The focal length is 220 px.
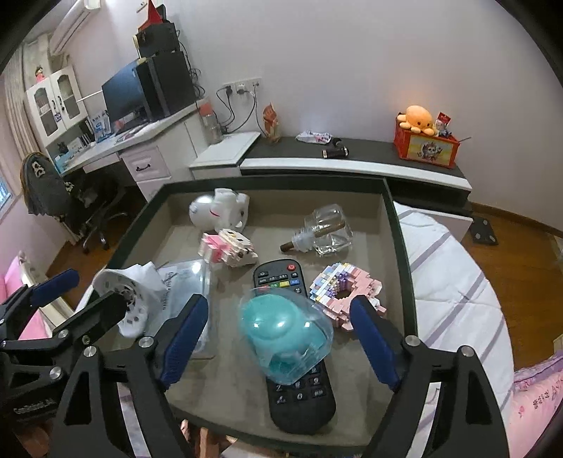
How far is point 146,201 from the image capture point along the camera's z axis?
173.2 centimetres

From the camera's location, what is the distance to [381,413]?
0.358 feet

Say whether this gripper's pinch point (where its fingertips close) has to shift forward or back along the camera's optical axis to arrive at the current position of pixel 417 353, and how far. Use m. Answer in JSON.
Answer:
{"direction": "back", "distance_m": 0.068}

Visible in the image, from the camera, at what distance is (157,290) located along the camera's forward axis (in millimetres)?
158

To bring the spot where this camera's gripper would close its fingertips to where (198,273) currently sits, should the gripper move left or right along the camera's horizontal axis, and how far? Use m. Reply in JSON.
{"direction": "left", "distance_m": 0.072}

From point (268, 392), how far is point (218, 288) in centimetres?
11.4

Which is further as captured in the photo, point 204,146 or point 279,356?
point 204,146

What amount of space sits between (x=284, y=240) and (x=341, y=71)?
1095mm

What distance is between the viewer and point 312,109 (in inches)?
40.75

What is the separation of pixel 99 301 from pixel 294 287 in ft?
0.489

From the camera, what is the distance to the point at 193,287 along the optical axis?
174 millimetres

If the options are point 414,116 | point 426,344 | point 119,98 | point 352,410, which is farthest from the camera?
point 119,98

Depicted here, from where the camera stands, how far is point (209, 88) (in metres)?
1.035

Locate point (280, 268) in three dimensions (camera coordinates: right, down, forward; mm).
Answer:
(2, 25, 201)

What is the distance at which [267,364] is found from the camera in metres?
0.128

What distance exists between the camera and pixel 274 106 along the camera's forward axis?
3.518 feet

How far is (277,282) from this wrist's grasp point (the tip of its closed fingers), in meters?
0.058

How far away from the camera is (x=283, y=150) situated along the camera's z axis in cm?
105.7

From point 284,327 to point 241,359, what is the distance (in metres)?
0.064

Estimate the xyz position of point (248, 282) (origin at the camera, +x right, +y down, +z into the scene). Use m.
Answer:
(-0.029, 0.040, 0.209)

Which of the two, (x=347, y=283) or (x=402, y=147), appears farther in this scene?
(x=402, y=147)

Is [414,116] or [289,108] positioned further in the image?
[289,108]

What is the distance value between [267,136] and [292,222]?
110.6cm

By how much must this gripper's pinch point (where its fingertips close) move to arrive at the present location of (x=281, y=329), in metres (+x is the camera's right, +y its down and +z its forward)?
(0.001, 0.018, -0.002)

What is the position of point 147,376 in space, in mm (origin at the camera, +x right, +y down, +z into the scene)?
(-43, 45, 52)

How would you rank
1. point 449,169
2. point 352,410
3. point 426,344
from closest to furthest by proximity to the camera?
1. point 352,410
2. point 426,344
3. point 449,169

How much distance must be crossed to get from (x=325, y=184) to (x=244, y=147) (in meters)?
1.003
